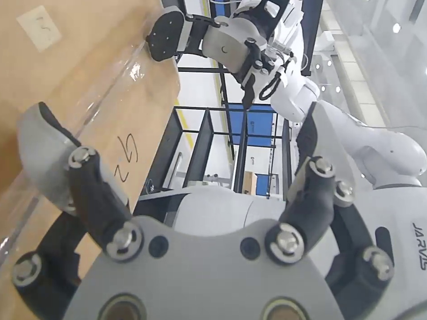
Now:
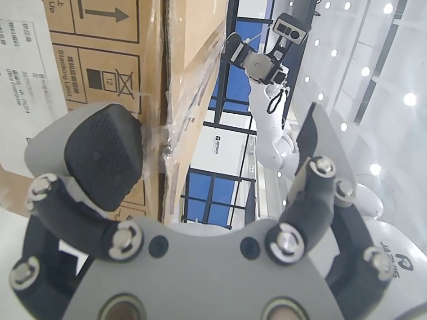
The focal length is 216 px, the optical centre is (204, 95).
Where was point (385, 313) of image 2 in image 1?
[405, 308]
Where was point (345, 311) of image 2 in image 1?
on the gripper
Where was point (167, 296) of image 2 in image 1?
on the gripper
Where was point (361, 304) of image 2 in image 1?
on the gripper
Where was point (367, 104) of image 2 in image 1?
out of view
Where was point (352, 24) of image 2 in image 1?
out of view
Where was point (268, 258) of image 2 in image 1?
on the gripper
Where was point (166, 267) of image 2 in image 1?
on the gripper
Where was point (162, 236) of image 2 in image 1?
on the gripper
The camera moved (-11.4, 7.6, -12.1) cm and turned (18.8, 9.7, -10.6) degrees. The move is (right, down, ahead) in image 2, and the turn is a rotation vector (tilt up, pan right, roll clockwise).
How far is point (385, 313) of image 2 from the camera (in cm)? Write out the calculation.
Same point in image 1: (405, 308)
Lens distortion: too large to triangulate
Depth ≈ 31.0 cm
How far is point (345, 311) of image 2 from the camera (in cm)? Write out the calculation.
Same point in image 1: it moves with the camera, so can't triangulate
Depth ≈ 5.0 cm
